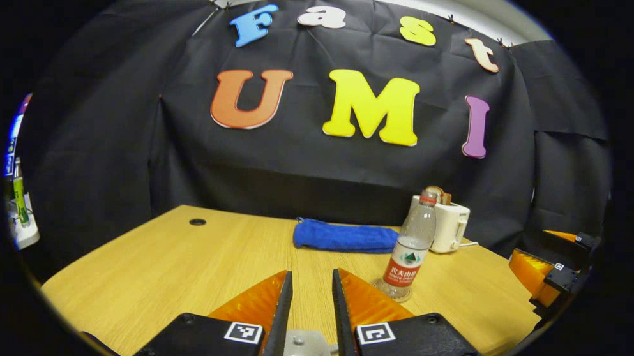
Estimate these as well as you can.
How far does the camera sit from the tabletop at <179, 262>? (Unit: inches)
11.5 inches
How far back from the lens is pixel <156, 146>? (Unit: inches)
25.0 inches
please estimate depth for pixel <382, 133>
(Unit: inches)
26.0 inches
